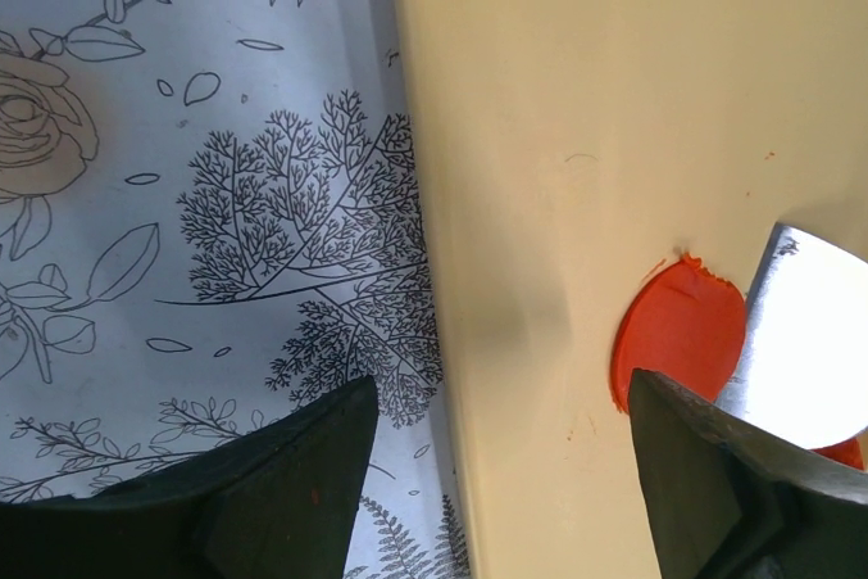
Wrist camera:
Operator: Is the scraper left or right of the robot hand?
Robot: right
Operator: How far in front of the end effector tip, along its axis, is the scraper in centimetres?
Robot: 4.2
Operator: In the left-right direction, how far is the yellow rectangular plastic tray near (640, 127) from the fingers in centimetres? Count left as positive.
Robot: -4.1
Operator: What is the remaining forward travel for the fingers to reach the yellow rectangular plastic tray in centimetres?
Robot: 6.5
